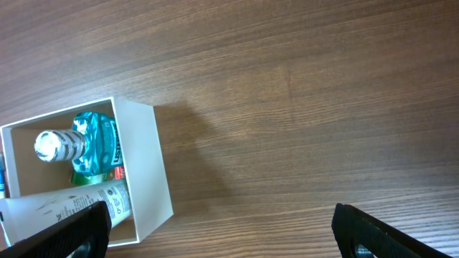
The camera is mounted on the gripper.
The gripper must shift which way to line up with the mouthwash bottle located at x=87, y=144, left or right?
left

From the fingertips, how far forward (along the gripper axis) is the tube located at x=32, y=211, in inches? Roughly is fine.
around 3 in

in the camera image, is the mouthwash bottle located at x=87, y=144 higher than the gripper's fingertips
yes

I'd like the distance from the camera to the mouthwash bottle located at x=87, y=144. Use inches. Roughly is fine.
around 10 in

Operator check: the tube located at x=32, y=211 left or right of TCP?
left

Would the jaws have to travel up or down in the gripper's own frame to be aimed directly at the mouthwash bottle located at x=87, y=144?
down

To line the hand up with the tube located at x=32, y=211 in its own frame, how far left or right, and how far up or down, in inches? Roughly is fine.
left by 7 in, down by 3 in

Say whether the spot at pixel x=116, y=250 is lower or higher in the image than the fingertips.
lower

